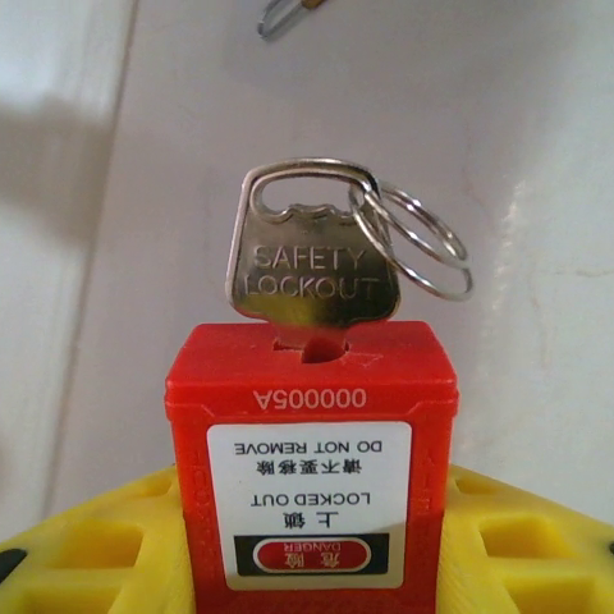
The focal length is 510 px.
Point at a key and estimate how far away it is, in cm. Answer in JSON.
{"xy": [306, 274], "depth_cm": 7.3}
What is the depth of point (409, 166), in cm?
24.2
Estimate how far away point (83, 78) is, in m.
0.532
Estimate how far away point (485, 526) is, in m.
0.071
